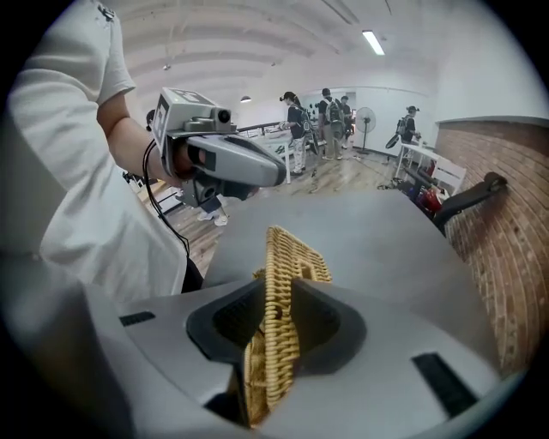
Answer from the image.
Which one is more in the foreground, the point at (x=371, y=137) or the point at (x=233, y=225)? point at (x=233, y=225)
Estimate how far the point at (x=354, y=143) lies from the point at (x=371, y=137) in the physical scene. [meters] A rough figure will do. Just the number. 0.7
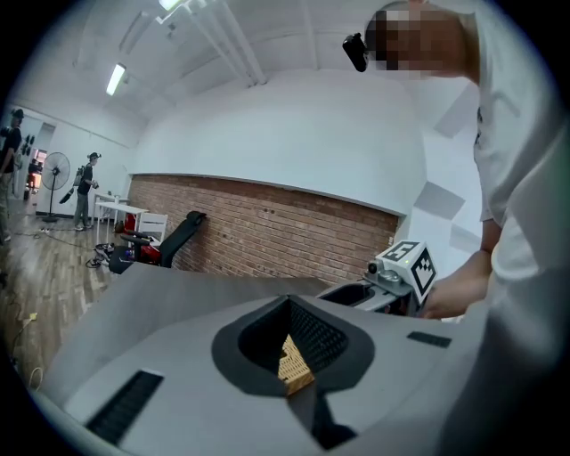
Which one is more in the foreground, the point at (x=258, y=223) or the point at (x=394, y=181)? point at (x=394, y=181)
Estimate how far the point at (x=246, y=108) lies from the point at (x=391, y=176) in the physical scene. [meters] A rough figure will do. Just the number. 1.7
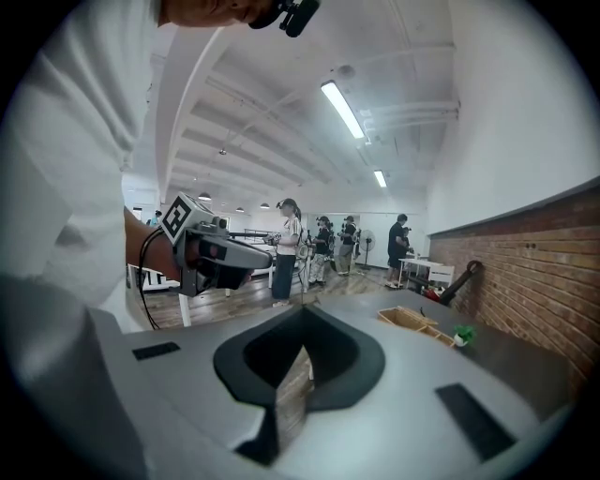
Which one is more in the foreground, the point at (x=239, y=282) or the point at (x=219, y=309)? point at (x=239, y=282)
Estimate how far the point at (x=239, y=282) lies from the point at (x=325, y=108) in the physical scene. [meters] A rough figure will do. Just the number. 3.2
